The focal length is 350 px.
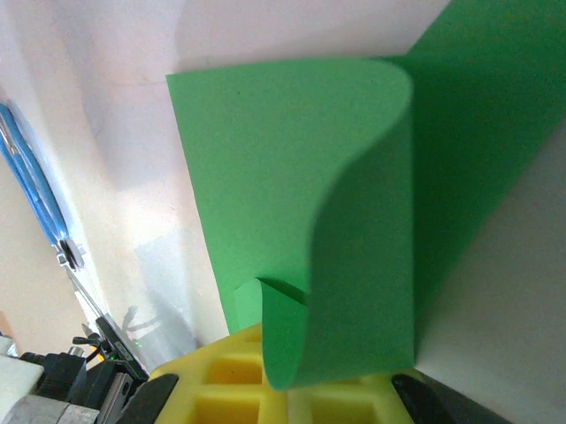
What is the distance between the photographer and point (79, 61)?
0.463 ft

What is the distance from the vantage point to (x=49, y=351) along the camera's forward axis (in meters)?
0.649

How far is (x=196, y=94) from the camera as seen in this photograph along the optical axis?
83 millimetres

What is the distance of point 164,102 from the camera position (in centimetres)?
9.9

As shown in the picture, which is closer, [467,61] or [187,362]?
[467,61]

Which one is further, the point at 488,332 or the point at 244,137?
the point at 244,137

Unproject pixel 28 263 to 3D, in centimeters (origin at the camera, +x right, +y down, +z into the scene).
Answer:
(-43.2, 8.8, 58.8)

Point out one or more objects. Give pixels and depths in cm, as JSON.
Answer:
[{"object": "paper", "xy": [363, 266], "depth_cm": 6.0}]

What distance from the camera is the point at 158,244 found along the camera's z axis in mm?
155

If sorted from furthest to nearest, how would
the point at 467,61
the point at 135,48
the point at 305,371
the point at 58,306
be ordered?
the point at 58,306, the point at 135,48, the point at 305,371, the point at 467,61

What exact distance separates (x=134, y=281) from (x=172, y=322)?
0.049 meters

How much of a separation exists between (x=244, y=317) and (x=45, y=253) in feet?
2.095

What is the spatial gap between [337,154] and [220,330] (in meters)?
0.106

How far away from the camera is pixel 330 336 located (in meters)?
0.067

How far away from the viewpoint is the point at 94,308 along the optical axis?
521 millimetres

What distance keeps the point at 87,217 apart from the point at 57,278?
46.1 cm

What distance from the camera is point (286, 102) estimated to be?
62mm

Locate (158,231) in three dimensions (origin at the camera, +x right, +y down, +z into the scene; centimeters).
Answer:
(-5.2, 0.8, 14.8)
